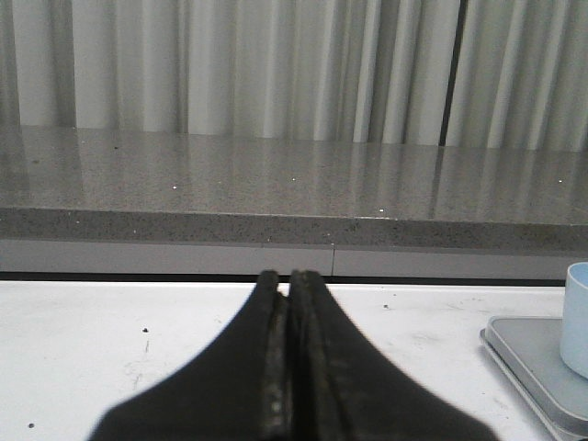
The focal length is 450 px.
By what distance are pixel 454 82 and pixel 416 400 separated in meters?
1.264

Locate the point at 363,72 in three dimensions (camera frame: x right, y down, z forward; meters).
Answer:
(0.178, -0.332, 1.173)

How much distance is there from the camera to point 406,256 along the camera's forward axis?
0.616 m

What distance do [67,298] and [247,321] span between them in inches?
20.76

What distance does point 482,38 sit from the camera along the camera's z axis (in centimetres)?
118.0

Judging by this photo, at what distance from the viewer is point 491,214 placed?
0.637 meters

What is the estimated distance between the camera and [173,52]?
1.151 m

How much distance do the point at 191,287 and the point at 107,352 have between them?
0.150 meters

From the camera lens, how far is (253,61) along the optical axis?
1156 mm

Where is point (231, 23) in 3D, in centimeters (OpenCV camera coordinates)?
(-15.7, -44.3, 113.6)

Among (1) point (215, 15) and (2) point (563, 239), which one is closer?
(2) point (563, 239)

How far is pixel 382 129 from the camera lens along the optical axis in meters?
1.241

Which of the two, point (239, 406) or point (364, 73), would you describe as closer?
point (239, 406)

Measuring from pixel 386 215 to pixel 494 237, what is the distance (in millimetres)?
148

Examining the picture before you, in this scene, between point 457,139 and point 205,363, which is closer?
point 205,363

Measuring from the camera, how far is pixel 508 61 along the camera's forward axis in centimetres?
118.3

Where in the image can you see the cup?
(578, 317)

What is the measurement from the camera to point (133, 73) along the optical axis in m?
1.137
